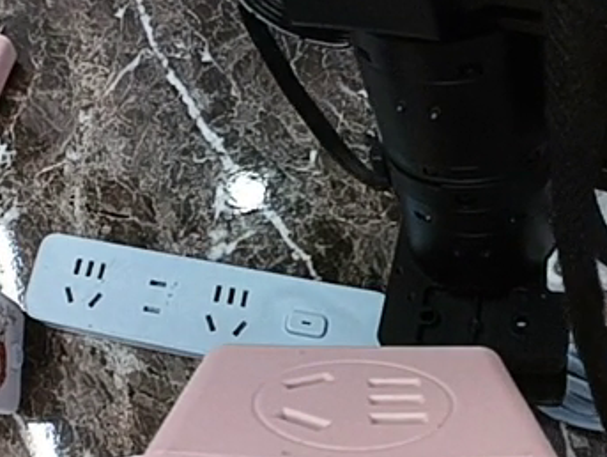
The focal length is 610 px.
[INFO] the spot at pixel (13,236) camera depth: 31.0 cm
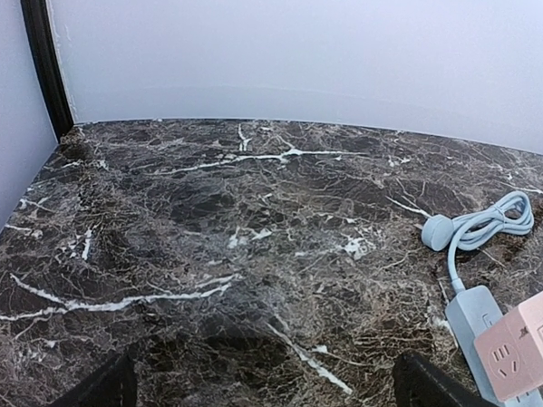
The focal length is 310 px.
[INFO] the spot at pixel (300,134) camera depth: 43.9 cm
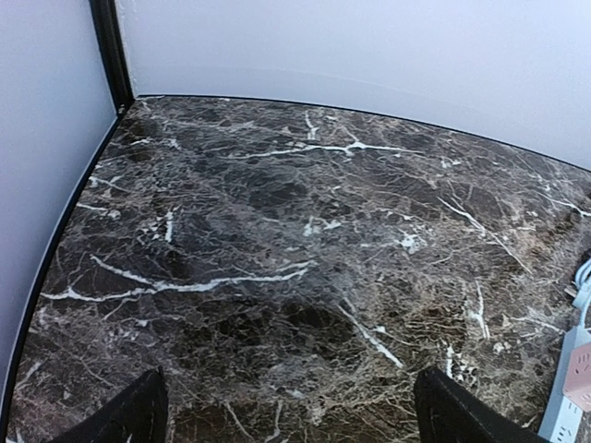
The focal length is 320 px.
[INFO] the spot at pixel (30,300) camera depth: 25.6 cm
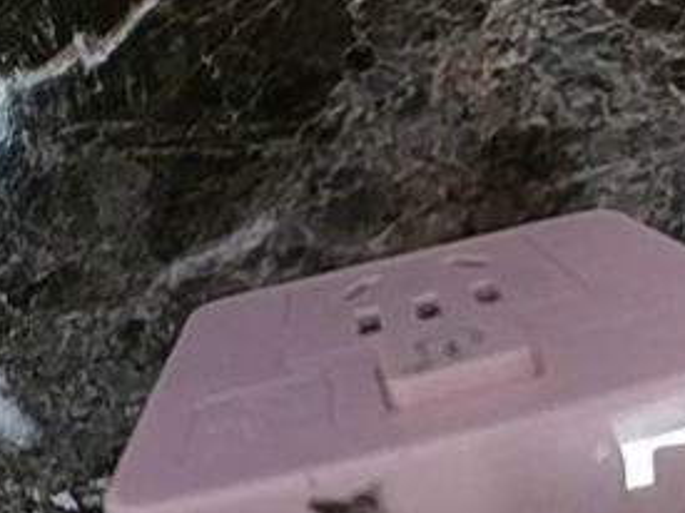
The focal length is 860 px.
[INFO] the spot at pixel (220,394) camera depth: 7.7 cm
